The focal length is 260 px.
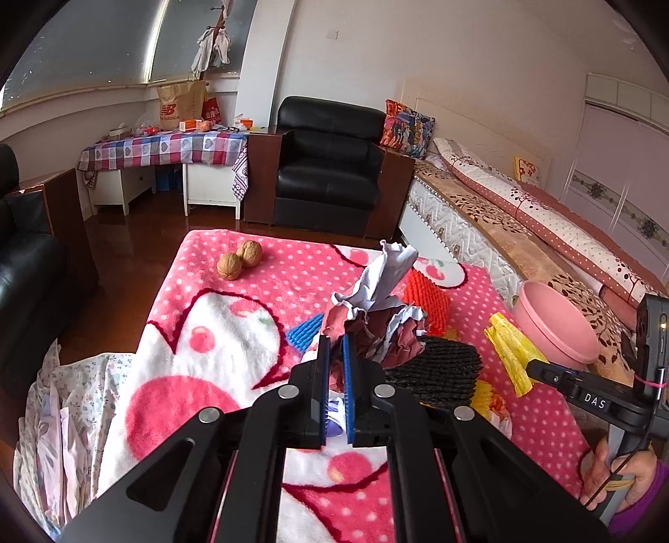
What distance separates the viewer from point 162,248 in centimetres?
112.3

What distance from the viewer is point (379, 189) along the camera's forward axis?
4.443 feet

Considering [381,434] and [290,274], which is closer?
[381,434]

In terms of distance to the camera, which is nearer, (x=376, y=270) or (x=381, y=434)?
(x=381, y=434)

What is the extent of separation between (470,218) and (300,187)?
857mm

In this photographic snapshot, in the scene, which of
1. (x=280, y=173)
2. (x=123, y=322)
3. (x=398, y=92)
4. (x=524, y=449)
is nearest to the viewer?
(x=524, y=449)

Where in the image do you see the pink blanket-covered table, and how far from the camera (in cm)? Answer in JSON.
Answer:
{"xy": [209, 334], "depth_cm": 23.3}

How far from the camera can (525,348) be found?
203mm

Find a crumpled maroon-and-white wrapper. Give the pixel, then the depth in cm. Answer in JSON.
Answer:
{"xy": [376, 309], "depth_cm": 12.9}

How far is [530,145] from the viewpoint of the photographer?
172.1cm

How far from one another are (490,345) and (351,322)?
283 millimetres

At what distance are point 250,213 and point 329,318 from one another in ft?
4.680

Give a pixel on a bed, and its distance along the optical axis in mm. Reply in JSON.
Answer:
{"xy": [523, 234], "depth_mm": 737}

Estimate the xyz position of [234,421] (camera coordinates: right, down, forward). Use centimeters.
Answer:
(-3.1, 4.4, 6.5)

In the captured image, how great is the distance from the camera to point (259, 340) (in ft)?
0.805

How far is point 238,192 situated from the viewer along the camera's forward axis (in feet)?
4.205

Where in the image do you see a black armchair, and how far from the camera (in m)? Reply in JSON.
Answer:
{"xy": [330, 167], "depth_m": 1.419}

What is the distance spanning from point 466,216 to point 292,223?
0.933m

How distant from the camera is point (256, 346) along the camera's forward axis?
238 mm

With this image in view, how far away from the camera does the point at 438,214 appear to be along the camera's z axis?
1.085m

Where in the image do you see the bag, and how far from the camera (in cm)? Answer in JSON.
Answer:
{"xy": [512, 351], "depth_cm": 21.3}

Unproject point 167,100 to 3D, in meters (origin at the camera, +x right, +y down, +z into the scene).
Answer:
(-1.098, -1.140, 1.117)
